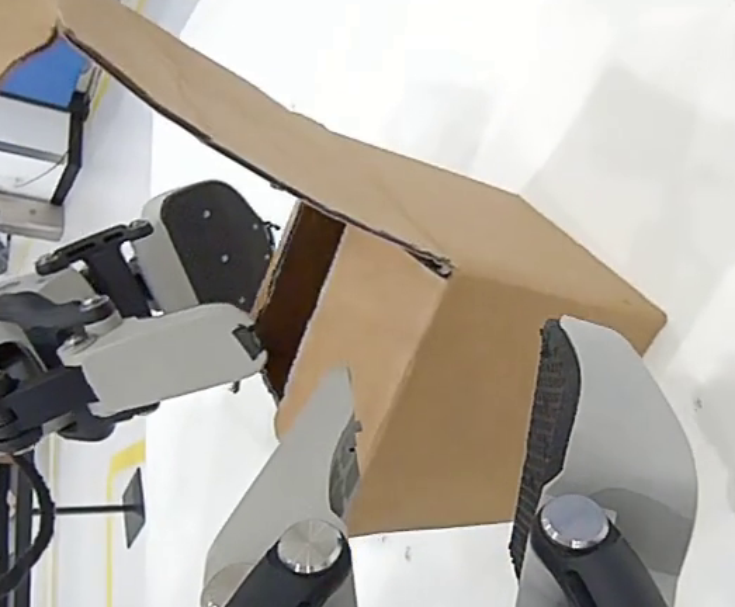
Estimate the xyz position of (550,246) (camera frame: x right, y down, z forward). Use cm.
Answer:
(4.7, -1.5, 18.6)

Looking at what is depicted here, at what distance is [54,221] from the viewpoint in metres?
4.214

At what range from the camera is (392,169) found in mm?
189

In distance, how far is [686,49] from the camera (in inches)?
7.33

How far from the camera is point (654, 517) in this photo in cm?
8.5

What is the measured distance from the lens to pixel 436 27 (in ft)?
0.977

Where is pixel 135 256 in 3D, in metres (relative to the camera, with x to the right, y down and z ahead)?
(-0.090, -0.016, 0.268)

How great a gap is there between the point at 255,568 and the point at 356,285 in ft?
0.295

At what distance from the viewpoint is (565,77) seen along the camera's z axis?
0.226 m

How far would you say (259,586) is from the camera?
81 millimetres

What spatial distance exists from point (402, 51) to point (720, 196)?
18.8 centimetres

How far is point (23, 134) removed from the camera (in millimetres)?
3951

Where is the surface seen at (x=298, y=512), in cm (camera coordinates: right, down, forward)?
(-1.1, 3.0, 9.6)

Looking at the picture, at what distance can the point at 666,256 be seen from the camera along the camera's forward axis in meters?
0.182

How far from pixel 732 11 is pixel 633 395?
0.136 meters

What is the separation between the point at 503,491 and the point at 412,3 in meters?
0.234
